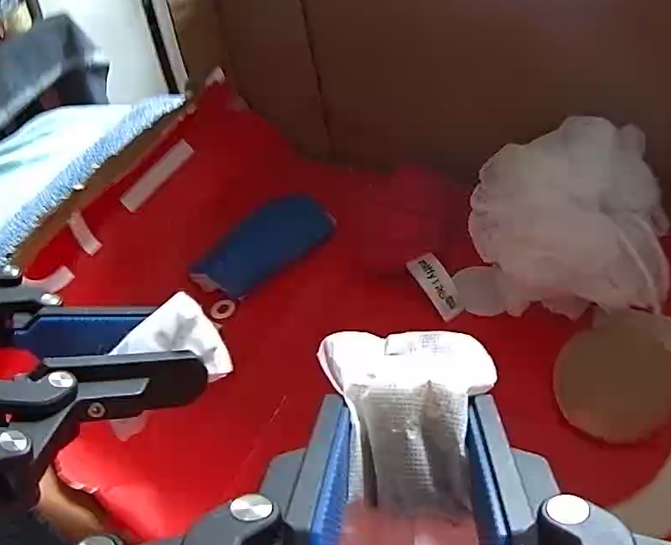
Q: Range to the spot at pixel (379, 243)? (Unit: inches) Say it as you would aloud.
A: Ten inches.
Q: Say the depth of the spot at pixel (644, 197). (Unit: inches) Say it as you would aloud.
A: Eight inches.
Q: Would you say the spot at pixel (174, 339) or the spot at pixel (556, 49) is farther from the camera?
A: The spot at pixel (556, 49).
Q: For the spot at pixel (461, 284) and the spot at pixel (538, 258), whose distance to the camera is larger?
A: The spot at pixel (461, 284).
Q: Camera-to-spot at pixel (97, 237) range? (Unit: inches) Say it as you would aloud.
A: Eleven inches.
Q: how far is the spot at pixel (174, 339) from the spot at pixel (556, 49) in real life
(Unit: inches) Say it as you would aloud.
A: Eight inches.
